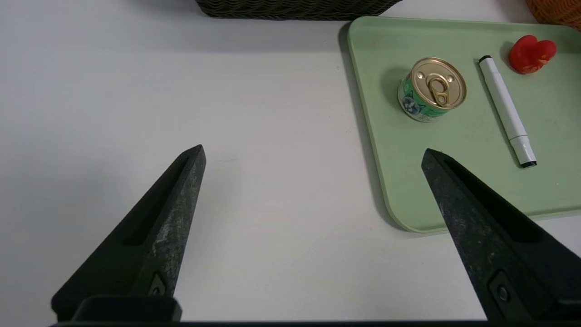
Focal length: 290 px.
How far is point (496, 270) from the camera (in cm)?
8.1
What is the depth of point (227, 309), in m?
0.239
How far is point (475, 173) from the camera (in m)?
0.327
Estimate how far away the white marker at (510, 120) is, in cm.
36.5
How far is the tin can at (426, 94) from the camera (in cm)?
33.0
